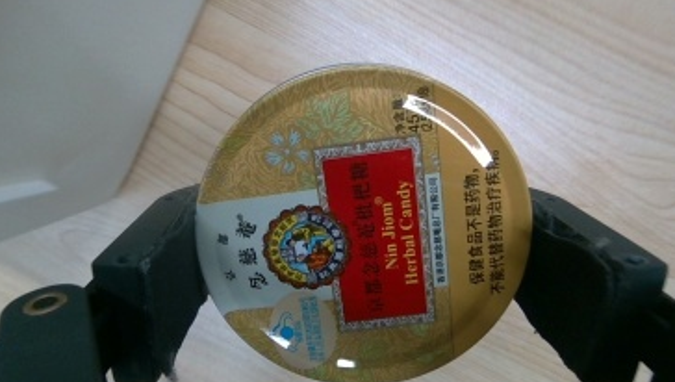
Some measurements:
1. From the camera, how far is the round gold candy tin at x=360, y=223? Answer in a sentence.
The depth of the round gold candy tin at x=360, y=223 is 7.8cm.
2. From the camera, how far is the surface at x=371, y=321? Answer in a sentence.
The depth of the surface at x=371, y=321 is 8.3cm.
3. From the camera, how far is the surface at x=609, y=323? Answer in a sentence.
The depth of the surface at x=609, y=323 is 6.7cm.
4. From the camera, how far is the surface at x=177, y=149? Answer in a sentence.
The depth of the surface at x=177, y=149 is 18.2cm.
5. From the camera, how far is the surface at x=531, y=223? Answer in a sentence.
The depth of the surface at x=531, y=223 is 8.1cm.
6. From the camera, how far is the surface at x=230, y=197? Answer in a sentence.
The depth of the surface at x=230, y=197 is 7.8cm.
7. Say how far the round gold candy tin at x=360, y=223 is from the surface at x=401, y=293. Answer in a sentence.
Measured point to point, the round gold candy tin at x=360, y=223 and the surface at x=401, y=293 are 1.7cm apart.
